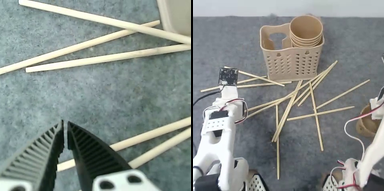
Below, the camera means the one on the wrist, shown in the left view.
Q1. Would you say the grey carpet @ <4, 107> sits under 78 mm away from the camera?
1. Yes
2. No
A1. 2

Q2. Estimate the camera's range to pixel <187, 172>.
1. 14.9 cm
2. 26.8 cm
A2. 1

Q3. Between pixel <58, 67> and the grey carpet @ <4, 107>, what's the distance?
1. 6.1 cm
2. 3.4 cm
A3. 1

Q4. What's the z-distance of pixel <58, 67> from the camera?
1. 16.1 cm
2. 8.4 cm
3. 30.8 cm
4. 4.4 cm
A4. 1

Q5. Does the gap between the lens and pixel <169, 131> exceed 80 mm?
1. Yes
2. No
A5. 1

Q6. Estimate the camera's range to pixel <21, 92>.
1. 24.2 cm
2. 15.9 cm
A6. 2

